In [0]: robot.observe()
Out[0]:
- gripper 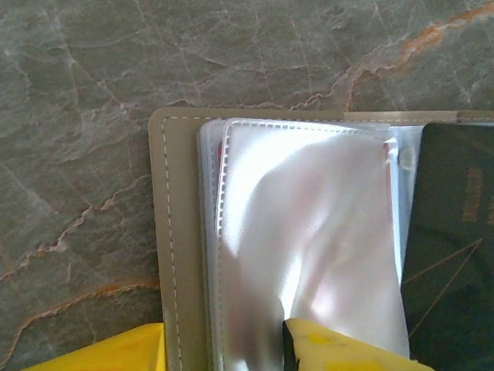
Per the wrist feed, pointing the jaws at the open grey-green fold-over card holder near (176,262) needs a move up.
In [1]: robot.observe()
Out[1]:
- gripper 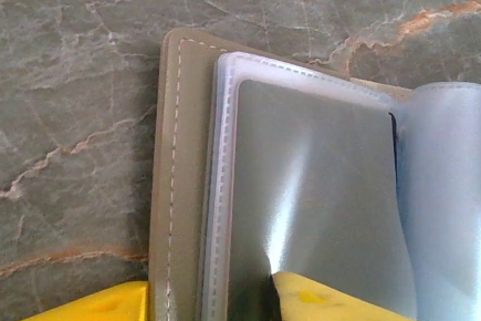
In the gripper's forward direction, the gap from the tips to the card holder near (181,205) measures 9 millimeters.
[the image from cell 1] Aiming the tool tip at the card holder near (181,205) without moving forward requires 7 millimeters left and 19 millimeters up.
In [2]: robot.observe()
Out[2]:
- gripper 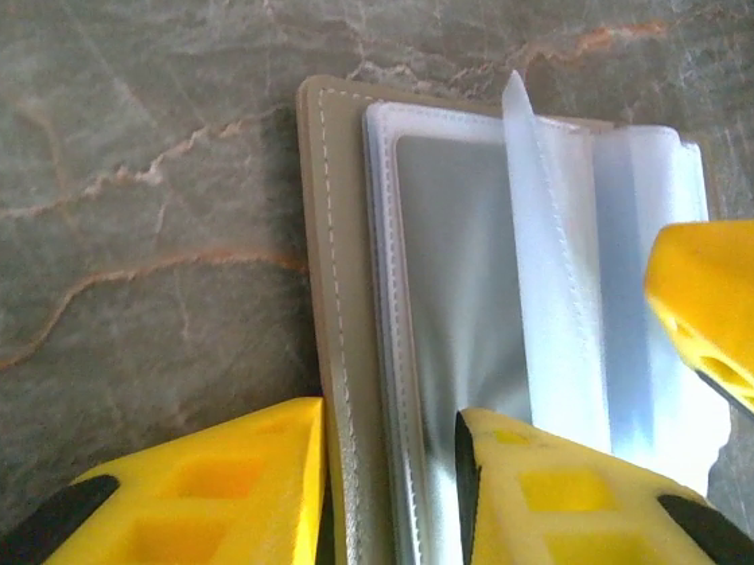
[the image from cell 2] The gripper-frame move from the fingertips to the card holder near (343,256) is 8 millimeters left, 30 millimeters up and 13 millimeters forward.
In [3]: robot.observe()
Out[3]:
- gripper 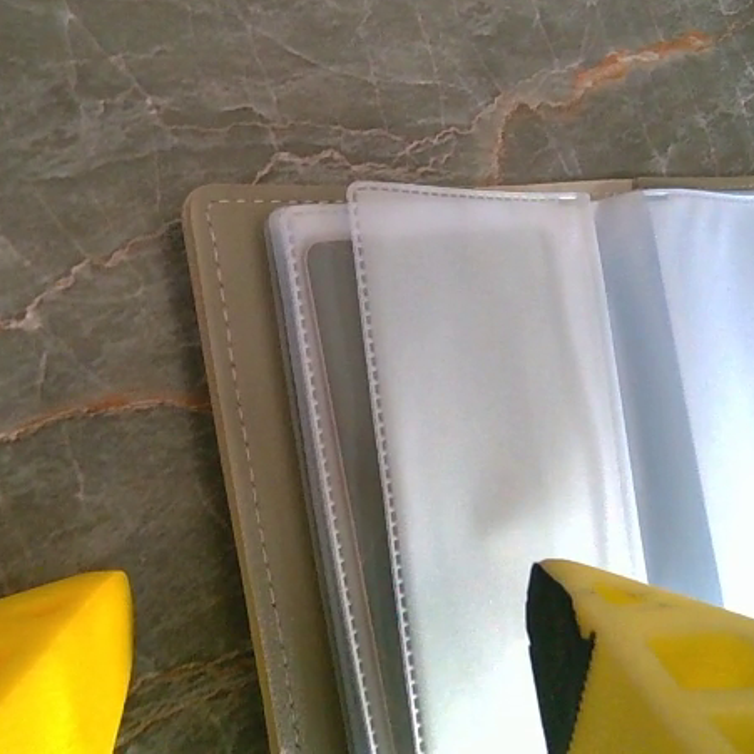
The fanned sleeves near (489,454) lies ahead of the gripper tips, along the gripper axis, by 25 millimeters.
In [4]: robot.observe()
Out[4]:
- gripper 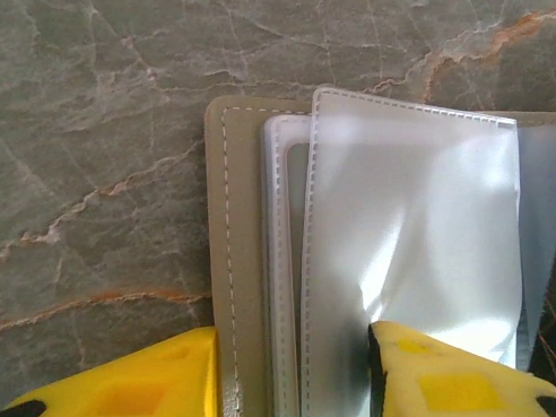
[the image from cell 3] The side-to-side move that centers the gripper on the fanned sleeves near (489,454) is 26 millimeters right.
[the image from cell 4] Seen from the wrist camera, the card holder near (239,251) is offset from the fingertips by 13 millimeters left.
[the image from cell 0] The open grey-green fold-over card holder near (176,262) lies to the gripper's left.
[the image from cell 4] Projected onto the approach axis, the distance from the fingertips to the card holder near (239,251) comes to 8 millimeters.
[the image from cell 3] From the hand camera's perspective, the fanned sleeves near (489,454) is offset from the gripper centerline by 8 millimeters up.
